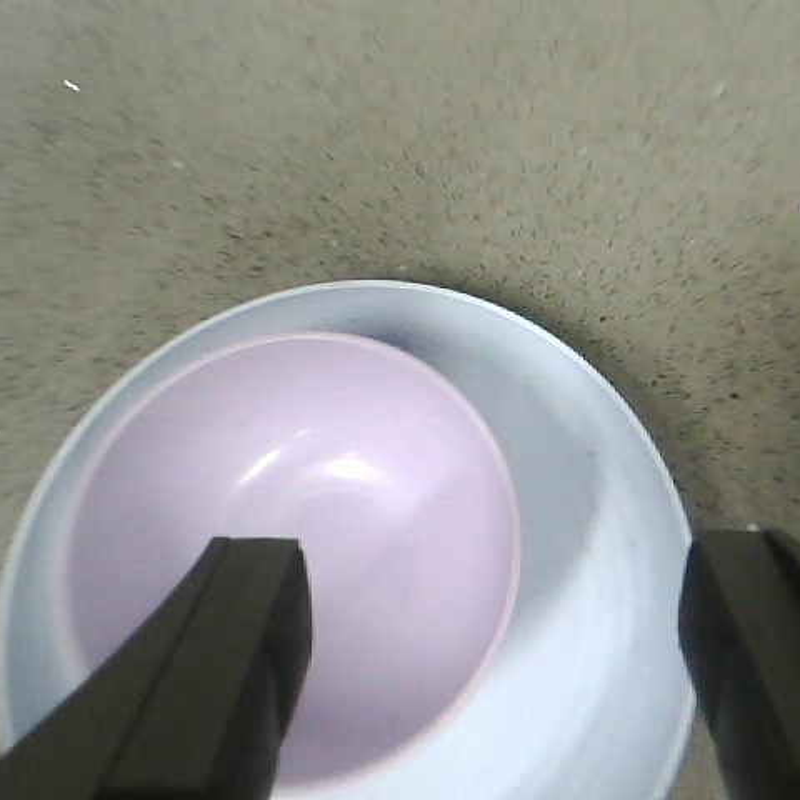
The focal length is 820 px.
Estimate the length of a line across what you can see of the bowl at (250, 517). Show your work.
True size ~ 13.1 cm
Endpoints: (105, 443), (497, 642)
Size in the image = sqrt((497 - 105)**2 + (642 - 443)**2) = 440 px
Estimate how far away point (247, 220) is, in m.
0.348
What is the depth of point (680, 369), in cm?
31.6
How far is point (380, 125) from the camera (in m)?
0.363
